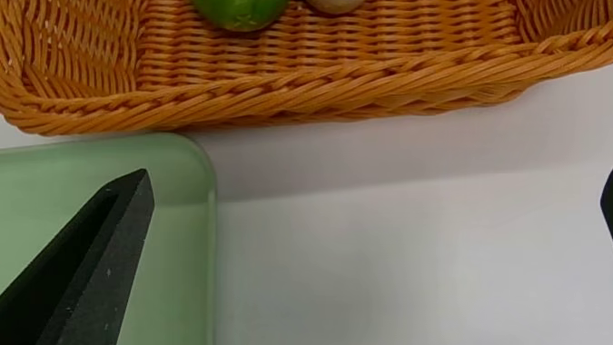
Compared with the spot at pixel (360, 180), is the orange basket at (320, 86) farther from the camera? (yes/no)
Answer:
no
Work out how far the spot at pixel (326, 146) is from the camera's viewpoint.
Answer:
35.0 cm
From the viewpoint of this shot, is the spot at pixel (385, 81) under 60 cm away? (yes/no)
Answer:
yes
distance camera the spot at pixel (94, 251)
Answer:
9.9 cm
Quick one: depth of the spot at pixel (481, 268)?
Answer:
30.6 cm
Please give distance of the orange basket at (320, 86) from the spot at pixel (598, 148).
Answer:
17.4 cm
